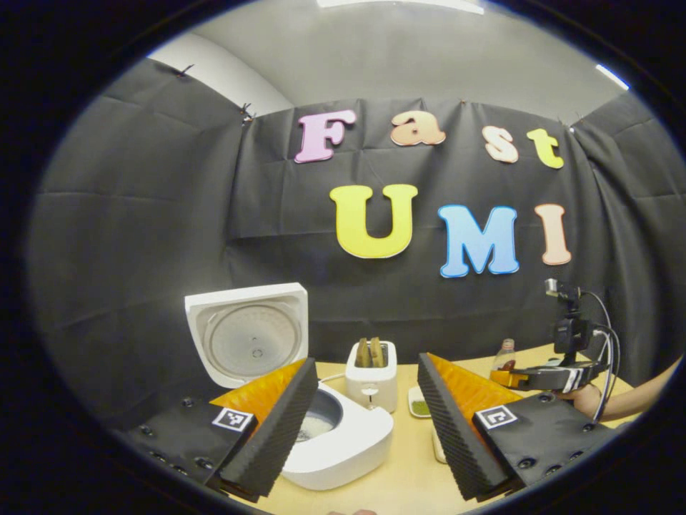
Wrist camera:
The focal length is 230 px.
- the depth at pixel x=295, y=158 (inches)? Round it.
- About 39in.
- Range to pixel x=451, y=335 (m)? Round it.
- About 0.83m.
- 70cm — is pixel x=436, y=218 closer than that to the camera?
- No.
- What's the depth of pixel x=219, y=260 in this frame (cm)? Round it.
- About 93cm.
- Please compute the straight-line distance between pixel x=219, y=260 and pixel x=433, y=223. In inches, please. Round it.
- About 37in.
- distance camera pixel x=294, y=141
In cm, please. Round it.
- About 99cm.
